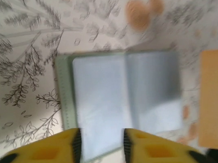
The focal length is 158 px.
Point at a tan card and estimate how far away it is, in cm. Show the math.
Position in the image: (213, 98)
Edges: (212, 50), (212, 148)
Size in pixels = 148 - 50 = 98 px
Physical size: about 8.4 cm
Distance = focal length * physical size / size in pixels = 158 * 8.4 / 98 = 13.5 cm
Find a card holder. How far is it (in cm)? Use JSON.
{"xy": [126, 101], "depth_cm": 17.3}
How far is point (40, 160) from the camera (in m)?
0.060
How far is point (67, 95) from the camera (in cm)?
14.0
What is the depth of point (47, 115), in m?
0.133
